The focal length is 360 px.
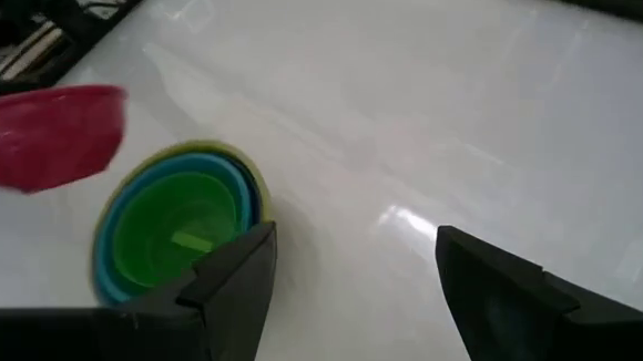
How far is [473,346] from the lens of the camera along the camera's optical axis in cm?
8.4

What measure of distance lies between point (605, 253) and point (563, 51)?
234 mm

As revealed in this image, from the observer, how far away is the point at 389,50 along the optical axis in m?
0.47

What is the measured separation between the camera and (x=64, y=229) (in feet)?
1.55

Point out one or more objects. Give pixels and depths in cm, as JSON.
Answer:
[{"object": "small bright green bowl", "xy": [173, 225], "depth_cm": 38.6}, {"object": "teal bowl", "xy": [242, 186], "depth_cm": 32.1}, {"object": "light blue bowl", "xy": [106, 265], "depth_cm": 33.3}]

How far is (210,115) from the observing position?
0.50m

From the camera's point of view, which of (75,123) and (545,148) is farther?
(545,148)

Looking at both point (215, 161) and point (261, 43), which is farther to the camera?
point (261, 43)

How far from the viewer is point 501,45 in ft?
1.41

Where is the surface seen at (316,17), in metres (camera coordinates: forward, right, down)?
(0.534, -0.007, -0.244)

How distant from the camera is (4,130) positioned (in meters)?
0.20

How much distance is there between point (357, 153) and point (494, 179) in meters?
0.15

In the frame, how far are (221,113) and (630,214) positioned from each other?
0.47m

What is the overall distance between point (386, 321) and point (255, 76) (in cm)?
36.6

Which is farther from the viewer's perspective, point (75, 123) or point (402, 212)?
point (402, 212)

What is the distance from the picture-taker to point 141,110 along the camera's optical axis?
54.7cm

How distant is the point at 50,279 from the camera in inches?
17.45

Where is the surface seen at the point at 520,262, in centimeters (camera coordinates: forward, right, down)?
(7.7, 4.3, 1.8)
